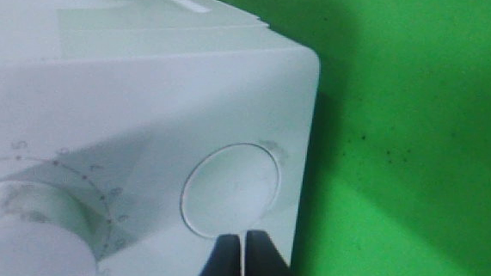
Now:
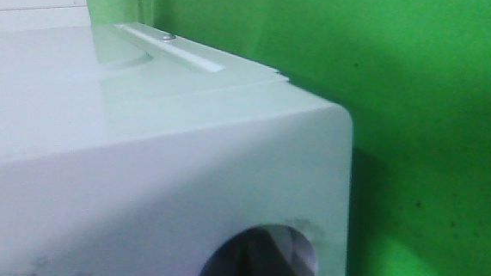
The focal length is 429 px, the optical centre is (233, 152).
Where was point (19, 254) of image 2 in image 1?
[46, 144]
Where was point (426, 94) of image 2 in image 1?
[379, 46]
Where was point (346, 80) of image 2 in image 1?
[316, 31]
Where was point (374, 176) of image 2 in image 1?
[330, 115]
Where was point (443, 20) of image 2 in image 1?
out of view
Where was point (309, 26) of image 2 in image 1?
out of view
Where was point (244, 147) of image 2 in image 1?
[233, 75]
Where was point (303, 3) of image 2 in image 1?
out of view
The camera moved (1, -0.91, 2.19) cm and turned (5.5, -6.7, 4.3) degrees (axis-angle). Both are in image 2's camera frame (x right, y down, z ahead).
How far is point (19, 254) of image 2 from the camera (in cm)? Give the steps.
Same point in image 1: (46, 144)
Lens distortion: small
Without the rotation = (46, 144) rotated by (-5.5, 6.7, -4.3) degrees = (104, 196)
Shift in x = 104 − 19 = 85 px
Pixels from centre = 104 − 233 = -129 px
Depth = (focal length × move right − pixels from centre × move ahead) ÷ shift = (429 × 1 − (-129) × 2.19) ÷ 85 = (429 − (-282.51)) ÷ 85 = 711.51 ÷ 85 = 8.4 cm
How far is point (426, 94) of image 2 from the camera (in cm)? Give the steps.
Same point in image 1: (379, 46)
Lens distortion: small
Without the rotation = (379, 46) rotated by (-5.5, 6.7, -4.3) degrees = (427, 72)
Shift in y = 72 − 94 = -22 px
Pixels from centre = 72 − 152 = -80 px
Depth = (focal length × move down − pixels from centre × move ahead) ÷ shift = (429 × (-0.91) − (-80) × 2.19) ÷ (-22) = (-390.39 − (-175.2)) ÷ (-22) = -215.19 ÷ (-22) = 9.8 cm
